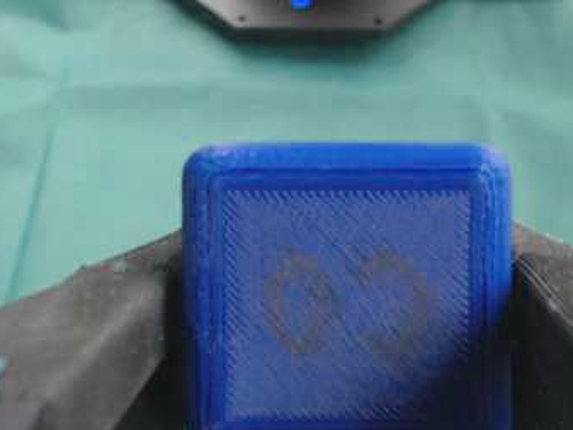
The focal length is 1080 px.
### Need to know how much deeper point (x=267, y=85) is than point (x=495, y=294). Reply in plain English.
From the camera, point (x=267, y=85) is more distant than point (x=495, y=294) by 47.3 centimeters.

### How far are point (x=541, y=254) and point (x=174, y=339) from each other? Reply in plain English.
As the crow flies, point (x=541, y=254) to point (x=174, y=339) is 5.1 centimeters.

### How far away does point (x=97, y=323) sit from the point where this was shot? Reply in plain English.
From the lens, point (x=97, y=323) is about 11.6 centimeters away.

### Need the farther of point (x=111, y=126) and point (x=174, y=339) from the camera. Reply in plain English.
Ranking point (x=111, y=126) and point (x=174, y=339) by depth, the farther comes out as point (x=111, y=126).

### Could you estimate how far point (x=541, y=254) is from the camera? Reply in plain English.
Seen from the camera, point (x=541, y=254) lies at a depth of 14.6 centimeters.

